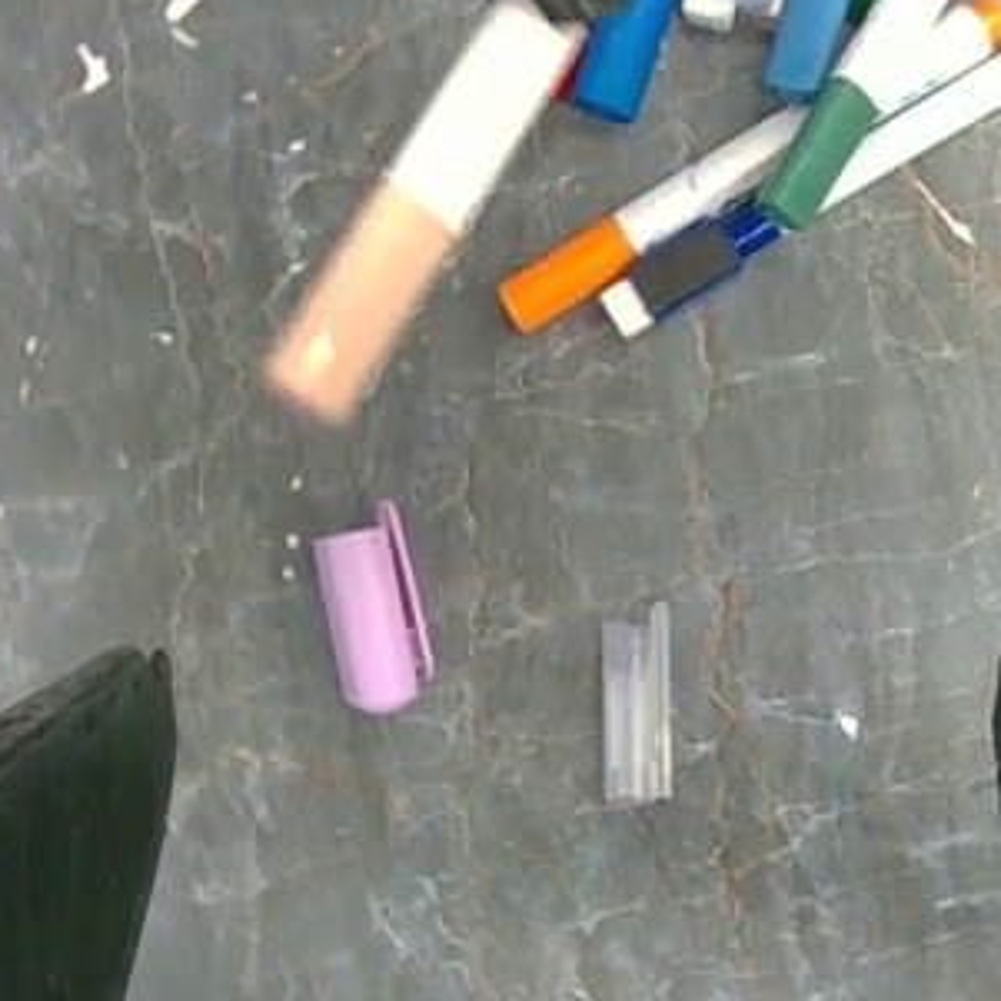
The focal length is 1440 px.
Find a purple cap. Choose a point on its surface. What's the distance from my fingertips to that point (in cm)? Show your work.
Where the fingertips would meet: at (578, 679), depth ≈ 14.9 cm
Purple cap: at (364, 570), depth ≈ 30.8 cm
Ahead = object depth - fingertip depth = 30.8 - 14.9 = 15.9 cm
Right of the fingertips ≈ -4.8 cm
Down from the fingertips ≈ -0.3 cm
Total distance = √(ahead² + right² + down²) = √(15.9² + (-4.8)² + (-0.3)²) = 16.6 cm
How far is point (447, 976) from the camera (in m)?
0.331
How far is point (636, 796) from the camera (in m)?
0.317
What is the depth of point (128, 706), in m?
0.133
